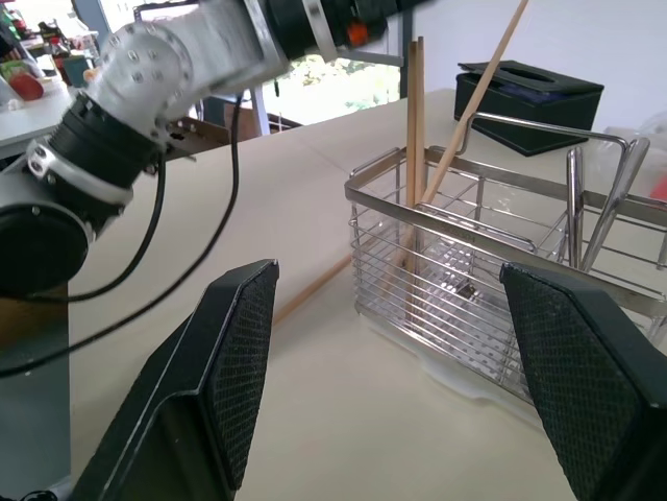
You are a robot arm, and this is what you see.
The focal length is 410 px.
[request] which one closer to camera, the spot at column 177, row 103 or the spot at column 579, row 483?
[reply] The spot at column 579, row 483
[request] In terms of distance to the camera, which is greater: the spot at column 56, row 231 or the spot at column 499, row 349?
[reply] The spot at column 499, row 349
[request] Distance of the spot at column 554, row 102 relative to the spot at column 34, row 233? Roughly is fine. Say it as you would aloud.
[reply] Sixty-seven centimetres
